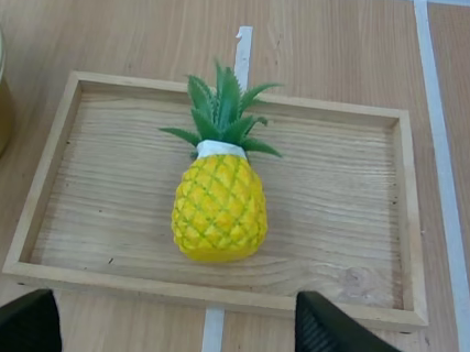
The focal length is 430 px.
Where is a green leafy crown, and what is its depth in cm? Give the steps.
Position in the image: (218, 110)
Edges: (220, 141), (230, 68)
Size in the image = √((230 - 220)² + (141 - 68)²) = 74 px
True size ≈ 4.6 cm
Depth = focal length · true size / size in the image = 430 · 4.6 / 74 = 26.7 cm
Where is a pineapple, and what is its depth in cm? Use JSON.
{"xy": [218, 217], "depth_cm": 23.8}
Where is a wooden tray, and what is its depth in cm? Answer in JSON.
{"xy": [94, 229], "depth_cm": 29.2}
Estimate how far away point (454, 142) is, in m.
0.342
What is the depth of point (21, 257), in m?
0.268
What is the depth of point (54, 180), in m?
0.305
